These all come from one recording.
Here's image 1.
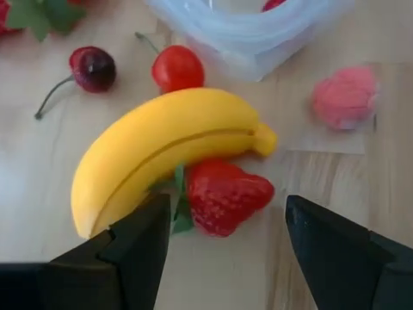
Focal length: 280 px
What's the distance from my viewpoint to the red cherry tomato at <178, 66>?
13.2cm
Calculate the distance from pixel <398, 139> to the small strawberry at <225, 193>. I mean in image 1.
8.8cm
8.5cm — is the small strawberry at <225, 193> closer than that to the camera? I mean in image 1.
no
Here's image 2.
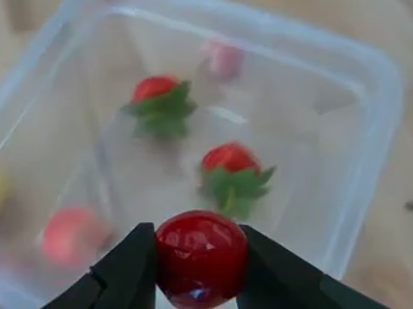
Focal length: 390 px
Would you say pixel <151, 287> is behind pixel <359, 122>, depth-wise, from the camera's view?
no
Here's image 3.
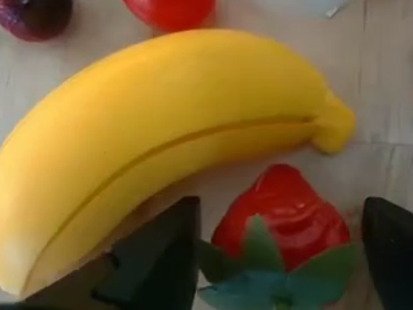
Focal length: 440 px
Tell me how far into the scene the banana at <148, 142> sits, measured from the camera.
9.4cm
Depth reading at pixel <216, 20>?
12.6cm
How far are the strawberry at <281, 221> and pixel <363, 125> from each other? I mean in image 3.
3.8cm
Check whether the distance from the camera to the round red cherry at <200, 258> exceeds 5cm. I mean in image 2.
yes
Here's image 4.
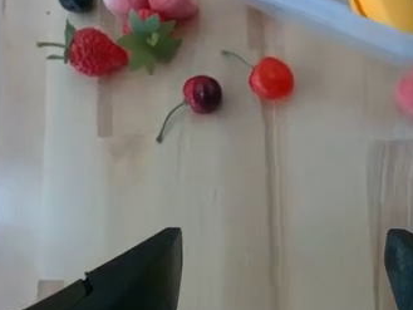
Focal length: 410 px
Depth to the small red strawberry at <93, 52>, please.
27.2cm
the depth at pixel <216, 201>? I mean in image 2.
21.6cm
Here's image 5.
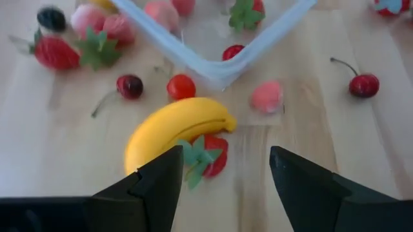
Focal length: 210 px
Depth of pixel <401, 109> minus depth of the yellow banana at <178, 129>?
3.6cm
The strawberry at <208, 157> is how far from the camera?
14.9cm
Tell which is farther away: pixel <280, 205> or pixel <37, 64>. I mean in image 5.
pixel <37, 64>
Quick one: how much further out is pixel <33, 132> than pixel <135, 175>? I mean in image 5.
11.5cm
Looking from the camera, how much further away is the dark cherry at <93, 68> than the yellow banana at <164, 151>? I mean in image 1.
2.7cm
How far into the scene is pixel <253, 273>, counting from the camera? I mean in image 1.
12.4cm
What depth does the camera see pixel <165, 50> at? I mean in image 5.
21.8cm
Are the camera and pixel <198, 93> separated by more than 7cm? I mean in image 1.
yes
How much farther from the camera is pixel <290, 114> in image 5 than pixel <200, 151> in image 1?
7.7cm
